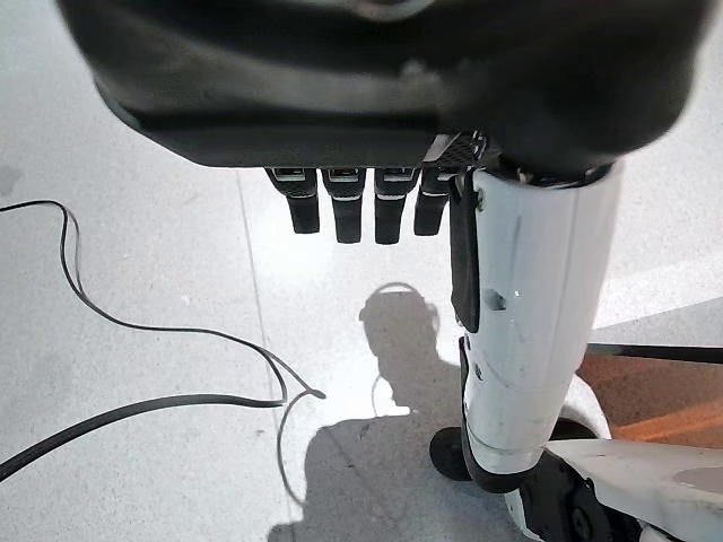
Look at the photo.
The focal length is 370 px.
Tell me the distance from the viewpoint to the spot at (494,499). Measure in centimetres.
Close to 41.7 centimetres.

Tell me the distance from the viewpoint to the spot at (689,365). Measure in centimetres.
Close to 44.2 centimetres.

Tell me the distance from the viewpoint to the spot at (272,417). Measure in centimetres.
Close to 47.2 centimetres.

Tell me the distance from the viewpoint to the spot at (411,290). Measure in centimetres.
Close to 50.7 centimetres.

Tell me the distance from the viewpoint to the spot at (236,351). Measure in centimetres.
Close to 50.5 centimetres.

